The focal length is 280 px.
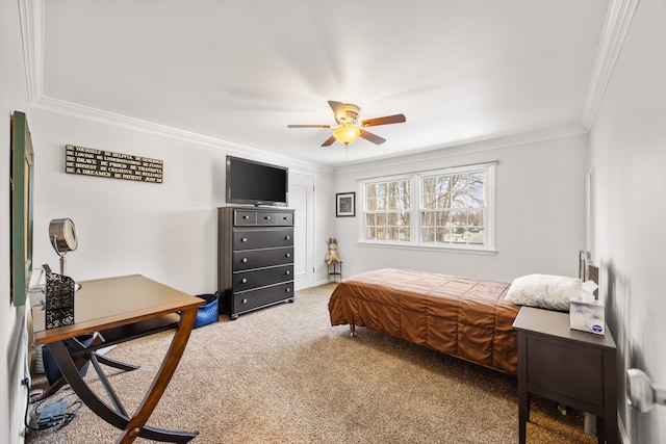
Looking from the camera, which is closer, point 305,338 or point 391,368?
point 391,368

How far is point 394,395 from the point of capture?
2.04 meters

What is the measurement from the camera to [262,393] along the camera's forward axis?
6.78ft

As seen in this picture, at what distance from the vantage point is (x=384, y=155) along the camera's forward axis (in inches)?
190

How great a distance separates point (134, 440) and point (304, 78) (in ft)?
8.71

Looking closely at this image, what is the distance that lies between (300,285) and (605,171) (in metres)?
4.32

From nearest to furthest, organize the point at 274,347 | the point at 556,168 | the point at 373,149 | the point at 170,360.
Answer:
1. the point at 170,360
2. the point at 274,347
3. the point at 556,168
4. the point at 373,149

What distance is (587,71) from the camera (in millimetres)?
2148

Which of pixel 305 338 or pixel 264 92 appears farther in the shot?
pixel 305 338

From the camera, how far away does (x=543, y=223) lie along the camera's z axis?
3518mm

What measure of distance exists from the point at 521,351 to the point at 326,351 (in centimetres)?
168

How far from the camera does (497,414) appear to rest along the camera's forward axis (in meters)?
1.84

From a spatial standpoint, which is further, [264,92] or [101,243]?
[101,243]

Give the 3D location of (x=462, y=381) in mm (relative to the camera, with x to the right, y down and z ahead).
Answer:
(1029, 1264, 2221)

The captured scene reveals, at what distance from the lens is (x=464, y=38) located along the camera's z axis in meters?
1.79

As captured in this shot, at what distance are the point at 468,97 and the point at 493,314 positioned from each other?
6.32 ft

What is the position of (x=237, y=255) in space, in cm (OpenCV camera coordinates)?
(-126, 44, 371)

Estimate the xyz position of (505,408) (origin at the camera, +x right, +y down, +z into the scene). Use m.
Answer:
(1.17, 1.26, 1.90)

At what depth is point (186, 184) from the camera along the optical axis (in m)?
3.67

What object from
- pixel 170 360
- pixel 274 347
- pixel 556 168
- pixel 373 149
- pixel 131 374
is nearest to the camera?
pixel 170 360

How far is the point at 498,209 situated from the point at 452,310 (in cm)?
222

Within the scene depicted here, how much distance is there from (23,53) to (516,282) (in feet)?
11.9

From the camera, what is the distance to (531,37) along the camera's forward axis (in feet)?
5.84
